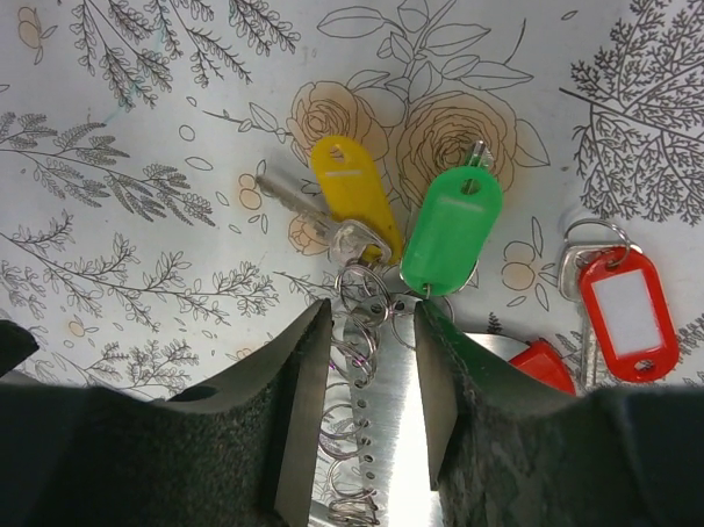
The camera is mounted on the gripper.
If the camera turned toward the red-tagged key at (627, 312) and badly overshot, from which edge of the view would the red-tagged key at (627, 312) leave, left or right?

left

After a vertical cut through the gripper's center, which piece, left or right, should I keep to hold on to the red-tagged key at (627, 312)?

right

